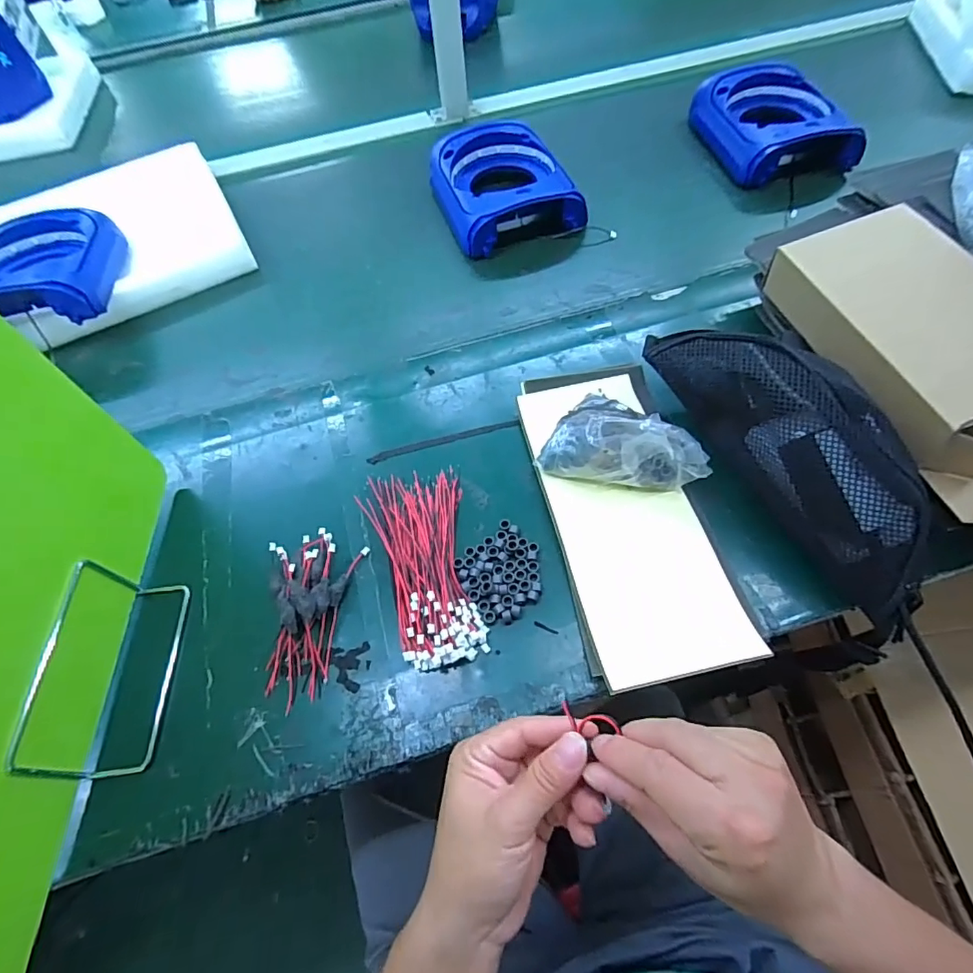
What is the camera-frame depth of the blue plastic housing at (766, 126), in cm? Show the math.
Edges: (691, 129), (863, 129)
Physical size across the line of sight ≈ 24.8 cm
Size in the image = 863 - 691 = 172 px
Focal length ≈ 510 px
Depth = focal length * physical size / size in the image = 510 * 24.8 / 172 = 73.5 cm
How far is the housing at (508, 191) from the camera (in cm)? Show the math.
Edges: (441, 212), (569, 176)
Physical size across the line of sight ≈ 18.3 cm
Size in the image = sqrt((569 - 441)^2 + (212 - 176)^2) = 133 px
Depth = focal length * physical size / size in the image = 510 * 18.3 / 133 = 70.2 cm
